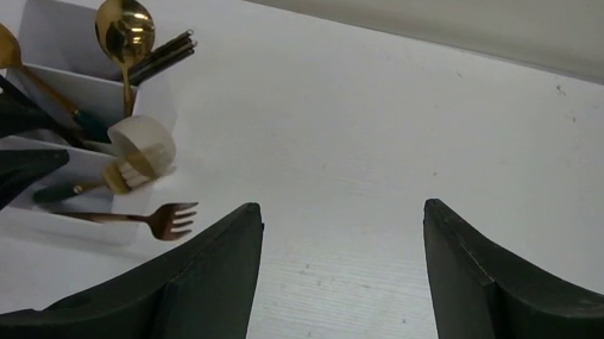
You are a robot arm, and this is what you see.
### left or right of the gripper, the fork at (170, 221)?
Left.

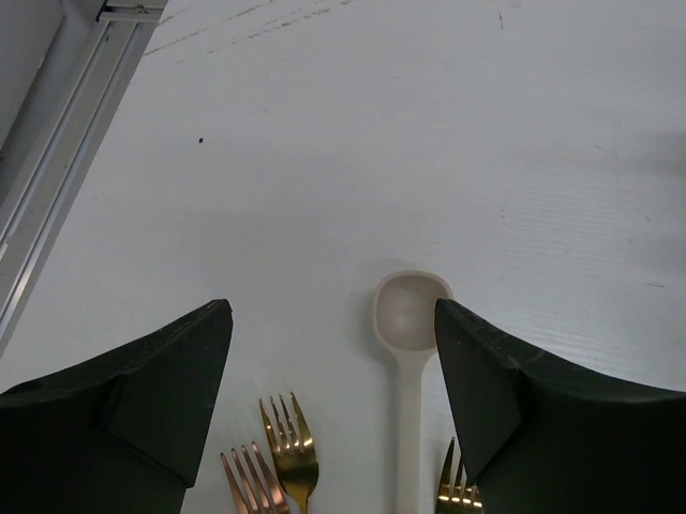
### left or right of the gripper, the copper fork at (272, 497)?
Left.

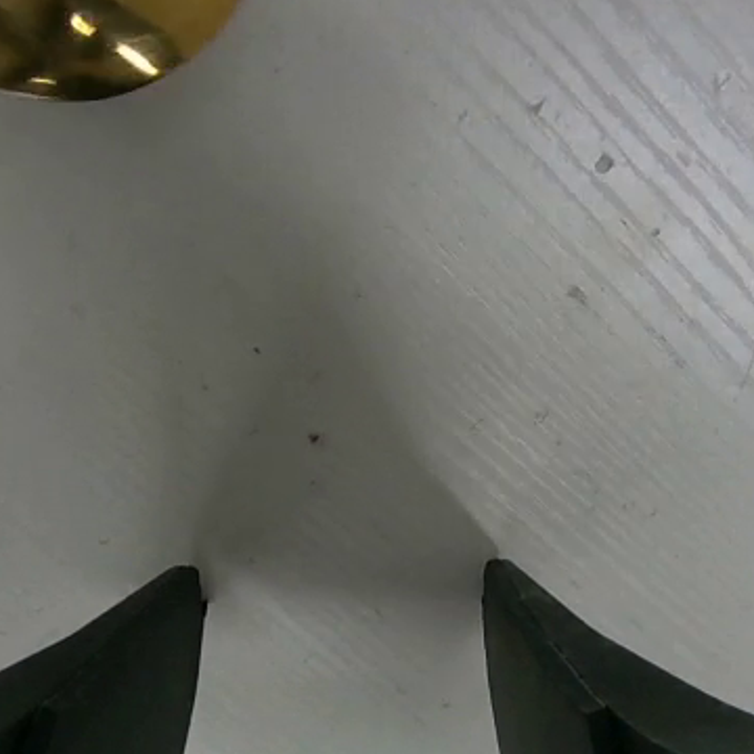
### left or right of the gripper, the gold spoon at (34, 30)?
Left.

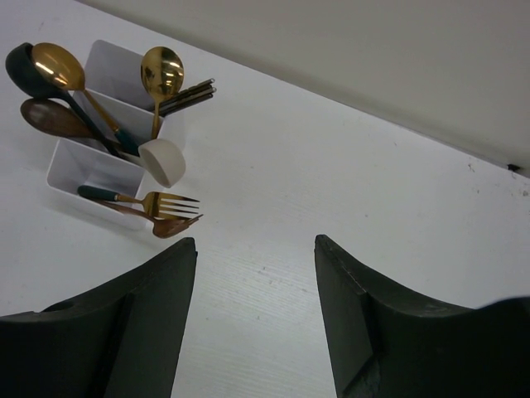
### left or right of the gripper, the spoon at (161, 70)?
Left.

